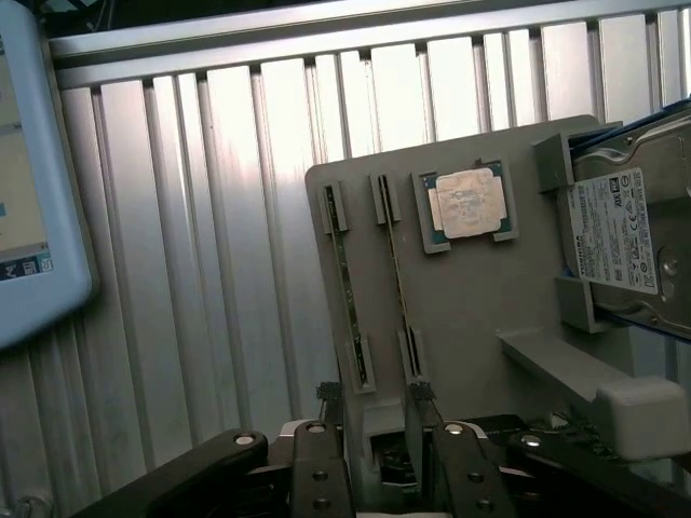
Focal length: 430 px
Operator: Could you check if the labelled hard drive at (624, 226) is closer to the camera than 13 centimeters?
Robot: no
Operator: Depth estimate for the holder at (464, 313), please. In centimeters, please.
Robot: approximately 30.2 centimeters
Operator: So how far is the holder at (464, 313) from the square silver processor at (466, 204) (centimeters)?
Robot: approximately 7.7 centimeters
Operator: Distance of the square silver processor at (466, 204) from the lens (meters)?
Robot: approximately 0.285 meters
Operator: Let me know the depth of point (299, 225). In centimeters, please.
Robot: approximately 31.2 centimeters
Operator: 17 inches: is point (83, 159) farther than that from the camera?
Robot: no
